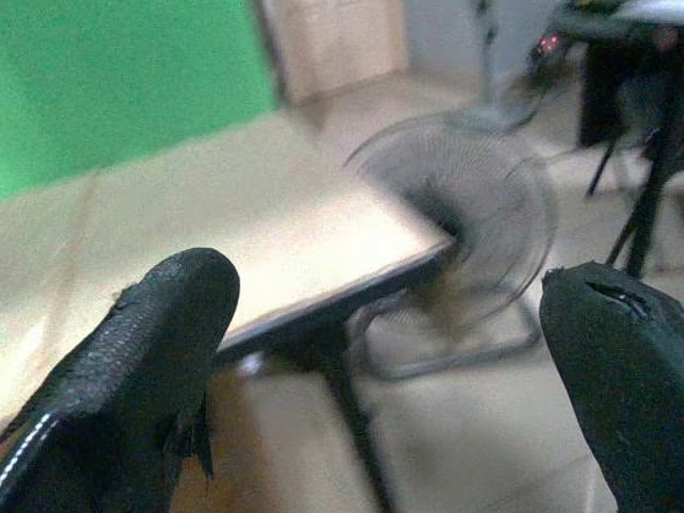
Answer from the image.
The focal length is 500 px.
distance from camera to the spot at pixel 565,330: 9 cm
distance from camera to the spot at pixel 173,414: 7 cm
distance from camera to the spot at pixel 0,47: 45 cm
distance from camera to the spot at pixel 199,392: 8 cm
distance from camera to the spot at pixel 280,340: 28 cm
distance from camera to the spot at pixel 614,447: 8 cm
